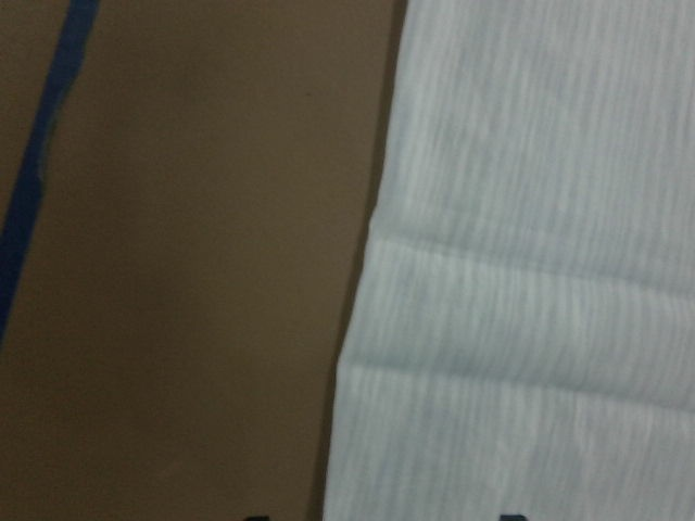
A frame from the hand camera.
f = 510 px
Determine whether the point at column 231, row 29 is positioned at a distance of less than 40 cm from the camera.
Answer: yes
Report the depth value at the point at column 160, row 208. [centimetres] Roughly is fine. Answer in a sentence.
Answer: From the lens, the point at column 160, row 208 is about 17 cm away.
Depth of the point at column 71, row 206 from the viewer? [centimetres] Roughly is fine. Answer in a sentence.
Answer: The point at column 71, row 206 has a depth from the camera of 16 cm.
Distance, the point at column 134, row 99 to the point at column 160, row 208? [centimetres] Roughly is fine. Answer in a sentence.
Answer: The estimated distance from the point at column 160, row 208 to the point at column 134, row 99 is 4 cm.
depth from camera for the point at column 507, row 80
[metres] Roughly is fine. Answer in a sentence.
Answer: Seen from the camera, the point at column 507, row 80 lies at a depth of 0.18 m.
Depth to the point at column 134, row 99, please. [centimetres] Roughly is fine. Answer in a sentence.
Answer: From where the picture was taken, the point at column 134, row 99 is about 17 cm away.
